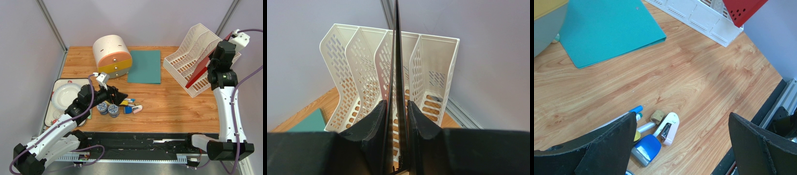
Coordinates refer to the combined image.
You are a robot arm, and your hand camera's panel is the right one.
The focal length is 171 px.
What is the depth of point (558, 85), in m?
0.316
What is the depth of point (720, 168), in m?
0.401
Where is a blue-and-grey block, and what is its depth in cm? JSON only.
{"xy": [646, 146], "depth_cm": 31.8}
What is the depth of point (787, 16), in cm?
62.8
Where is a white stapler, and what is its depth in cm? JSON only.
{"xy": [667, 128], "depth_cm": 35.6}
